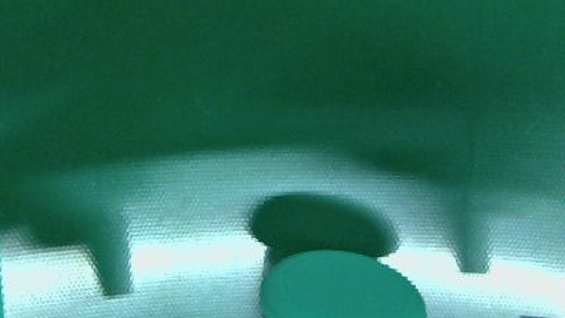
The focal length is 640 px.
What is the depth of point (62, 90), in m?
0.150
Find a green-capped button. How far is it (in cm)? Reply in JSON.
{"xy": [341, 304], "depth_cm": 14.6}
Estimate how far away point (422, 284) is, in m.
0.164
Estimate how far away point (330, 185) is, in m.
0.158
